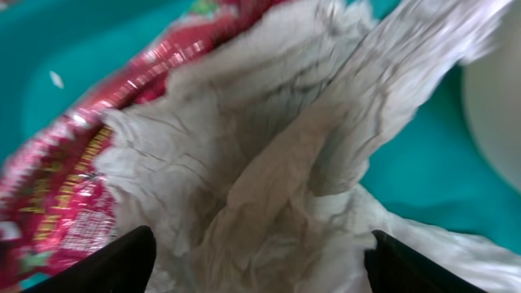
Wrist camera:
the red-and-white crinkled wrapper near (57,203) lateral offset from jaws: left 2.8 inches
